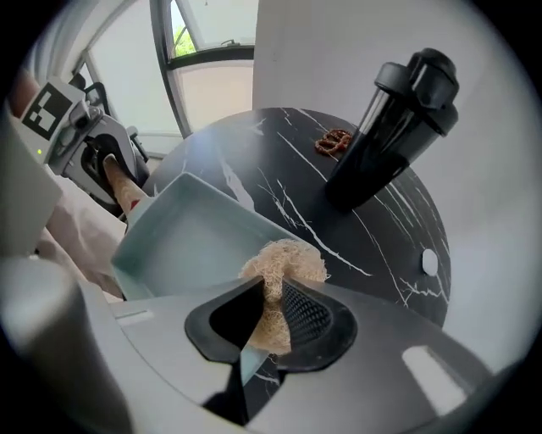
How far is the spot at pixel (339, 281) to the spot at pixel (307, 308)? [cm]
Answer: Around 10.1 cm
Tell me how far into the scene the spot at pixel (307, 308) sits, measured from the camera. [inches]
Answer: Around 2.7 in
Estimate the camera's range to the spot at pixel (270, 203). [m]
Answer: Around 0.182 m
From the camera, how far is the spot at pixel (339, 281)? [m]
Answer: Around 0.142 m
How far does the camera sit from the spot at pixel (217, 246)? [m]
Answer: Around 0.145 m
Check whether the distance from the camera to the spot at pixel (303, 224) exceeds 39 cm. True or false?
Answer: False
